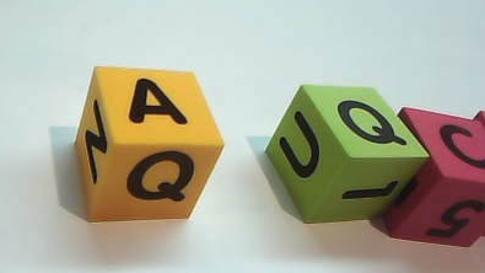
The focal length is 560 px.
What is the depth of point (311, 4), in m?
0.493
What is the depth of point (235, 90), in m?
0.360
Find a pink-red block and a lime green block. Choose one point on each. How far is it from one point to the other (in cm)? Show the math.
Pink-red block: at (467, 187), depth ≈ 27.4 cm
Lime green block: at (341, 150), depth ≈ 26.1 cm
Offset across the image ≈ 6.7 cm
Depth offset = 27.4 − 26.1 = 1.3 cm
Straight-line distance = √(offset across the image² + depth offset²) = √(6.7² + 1.3²) = 6.8 cm
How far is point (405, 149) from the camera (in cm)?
27.5
